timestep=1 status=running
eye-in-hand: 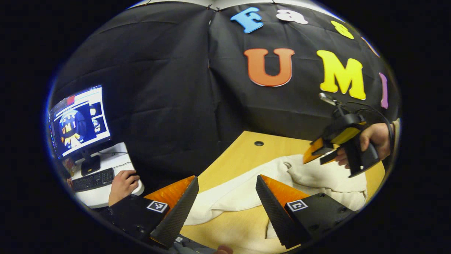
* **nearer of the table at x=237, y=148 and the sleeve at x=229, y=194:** the sleeve
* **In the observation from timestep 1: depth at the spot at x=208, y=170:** 406 millimetres
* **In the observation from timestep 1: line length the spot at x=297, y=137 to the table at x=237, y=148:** 383 millimetres
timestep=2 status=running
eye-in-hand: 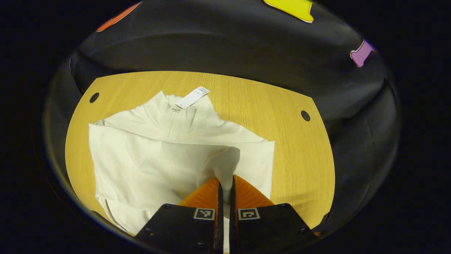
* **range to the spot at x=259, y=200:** 83 millimetres
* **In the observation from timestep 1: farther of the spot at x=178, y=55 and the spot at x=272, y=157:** the spot at x=178, y=55
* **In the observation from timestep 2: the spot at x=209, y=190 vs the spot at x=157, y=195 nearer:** the spot at x=209, y=190
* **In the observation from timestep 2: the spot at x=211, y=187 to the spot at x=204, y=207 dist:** 35 millimetres
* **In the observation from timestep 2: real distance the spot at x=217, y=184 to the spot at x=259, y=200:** 50 millimetres
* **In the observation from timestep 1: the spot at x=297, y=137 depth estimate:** 626 millimetres
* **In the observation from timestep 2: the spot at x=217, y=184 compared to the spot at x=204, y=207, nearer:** the spot at x=204, y=207
